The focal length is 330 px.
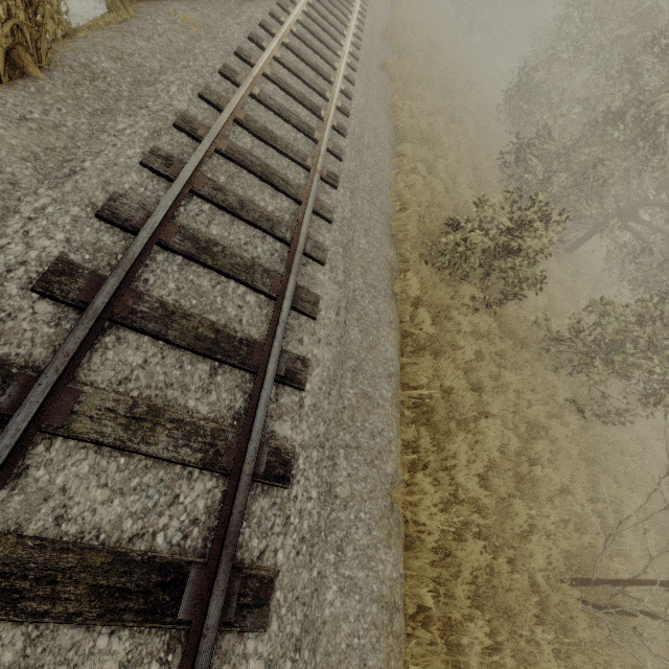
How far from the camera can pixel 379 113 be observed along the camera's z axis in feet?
31.2

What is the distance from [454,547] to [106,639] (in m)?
3.58

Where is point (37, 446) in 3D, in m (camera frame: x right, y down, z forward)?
(-2.03, 0.77, 2.28)

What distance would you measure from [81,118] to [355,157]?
16.1 feet

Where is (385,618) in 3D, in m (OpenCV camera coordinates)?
(0.49, 2.74, 3.23)

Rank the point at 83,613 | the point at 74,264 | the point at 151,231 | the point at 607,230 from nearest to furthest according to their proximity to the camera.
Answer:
the point at 83,613, the point at 74,264, the point at 151,231, the point at 607,230

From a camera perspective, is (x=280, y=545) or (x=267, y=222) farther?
(x=267, y=222)

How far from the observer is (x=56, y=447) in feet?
7.65

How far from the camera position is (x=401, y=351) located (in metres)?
5.97

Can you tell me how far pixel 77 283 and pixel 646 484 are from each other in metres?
12.3

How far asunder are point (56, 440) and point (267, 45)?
26.8 feet

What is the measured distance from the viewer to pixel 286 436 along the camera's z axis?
332 centimetres

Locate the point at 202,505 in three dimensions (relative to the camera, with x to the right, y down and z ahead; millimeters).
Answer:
(-1052, 1360, 2662)

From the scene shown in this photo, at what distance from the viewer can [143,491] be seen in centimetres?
248

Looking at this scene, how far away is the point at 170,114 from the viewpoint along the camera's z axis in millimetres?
4500

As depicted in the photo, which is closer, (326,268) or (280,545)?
(280,545)

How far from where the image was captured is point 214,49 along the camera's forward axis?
5.91 m

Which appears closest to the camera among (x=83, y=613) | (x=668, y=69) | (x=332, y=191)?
(x=83, y=613)

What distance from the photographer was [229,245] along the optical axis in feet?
13.2

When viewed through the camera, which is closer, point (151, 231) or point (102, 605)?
point (102, 605)

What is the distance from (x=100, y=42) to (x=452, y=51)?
27873mm

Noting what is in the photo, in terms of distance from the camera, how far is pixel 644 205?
38.1ft

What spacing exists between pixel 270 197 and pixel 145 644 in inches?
191
